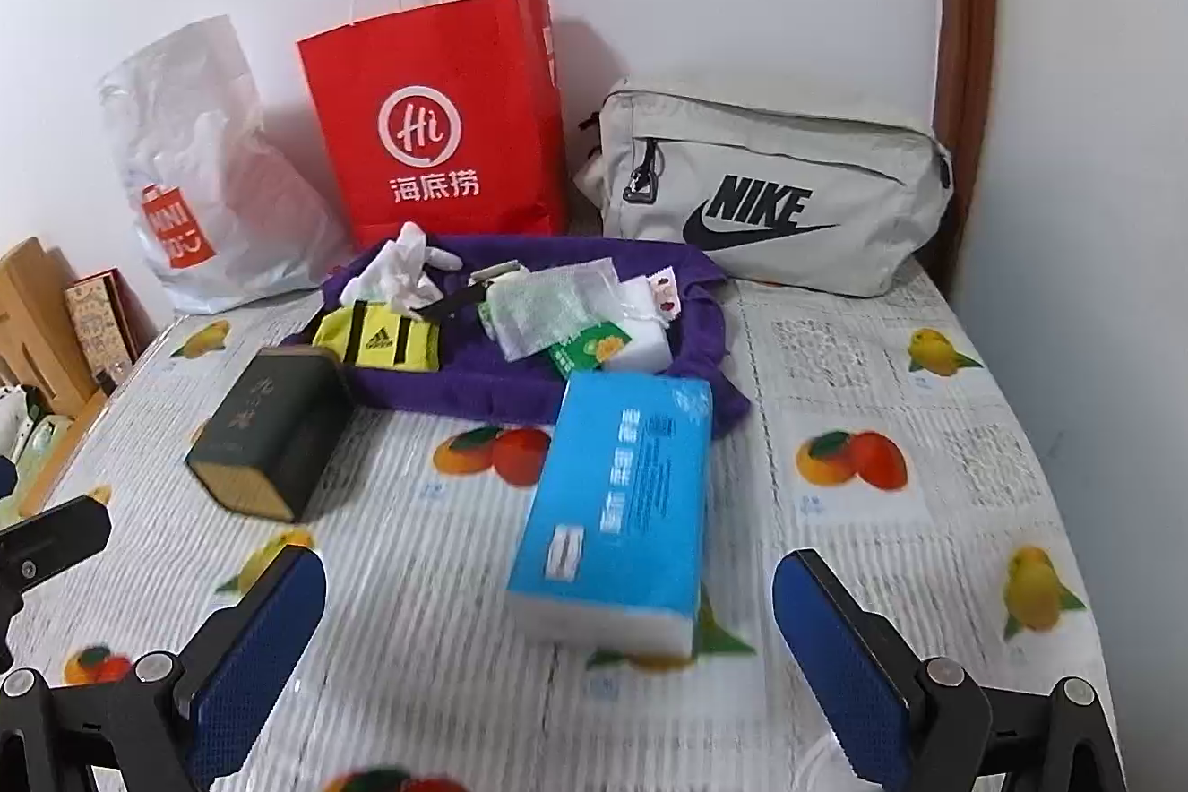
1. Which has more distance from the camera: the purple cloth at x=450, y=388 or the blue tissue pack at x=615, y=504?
the purple cloth
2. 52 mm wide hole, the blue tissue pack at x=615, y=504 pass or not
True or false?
false
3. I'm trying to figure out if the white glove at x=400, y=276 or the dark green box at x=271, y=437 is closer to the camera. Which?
the dark green box
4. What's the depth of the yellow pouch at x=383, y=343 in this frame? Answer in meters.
0.442 m
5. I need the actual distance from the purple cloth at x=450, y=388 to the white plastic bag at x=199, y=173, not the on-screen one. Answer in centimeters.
34.9 cm
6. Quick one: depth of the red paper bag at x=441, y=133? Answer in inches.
18.7 in
